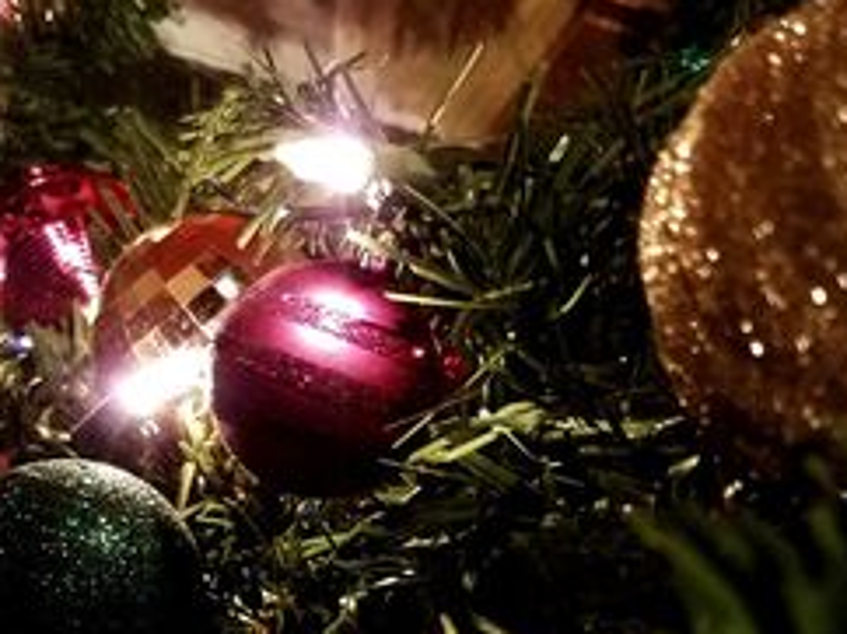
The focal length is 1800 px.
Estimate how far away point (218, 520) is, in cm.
46.0
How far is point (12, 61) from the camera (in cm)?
56.0
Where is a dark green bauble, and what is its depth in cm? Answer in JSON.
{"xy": [61, 604], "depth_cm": 40.2}
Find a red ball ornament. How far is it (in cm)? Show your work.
Pixel: (320, 376)
Opposite edges: (260, 481), (379, 274)
Apparent span = sqrt((379 - 260)^2 + (481 - 274)^2) = 239 px
Real span: about 5.2 cm
Depth = focal length * real span / apparent span = 1800 * 5.2 / 239 = 39.2 cm
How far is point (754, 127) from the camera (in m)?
0.294
